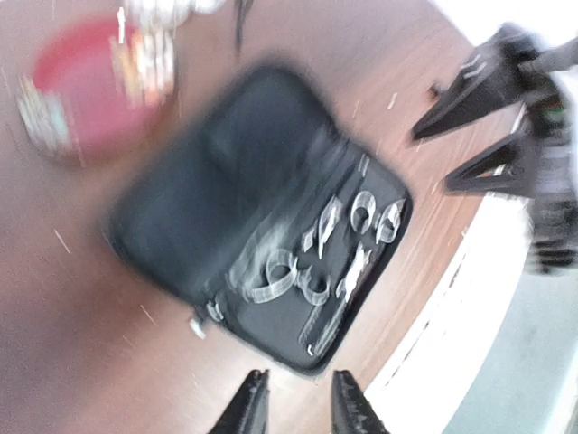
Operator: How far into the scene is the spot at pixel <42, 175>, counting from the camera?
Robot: Roughly 20.5cm from the viewpoint.
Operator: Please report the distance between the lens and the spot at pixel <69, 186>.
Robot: Around 21.3cm.
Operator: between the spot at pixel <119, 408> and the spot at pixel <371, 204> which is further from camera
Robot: The more distant is the spot at pixel <371, 204>.
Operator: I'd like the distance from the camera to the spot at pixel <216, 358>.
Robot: About 22.7cm.
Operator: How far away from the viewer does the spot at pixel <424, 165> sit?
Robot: Somewhere near 34.4cm.
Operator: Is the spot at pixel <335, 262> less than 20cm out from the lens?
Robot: no
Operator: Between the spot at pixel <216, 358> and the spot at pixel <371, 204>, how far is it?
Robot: roughly 20.2cm
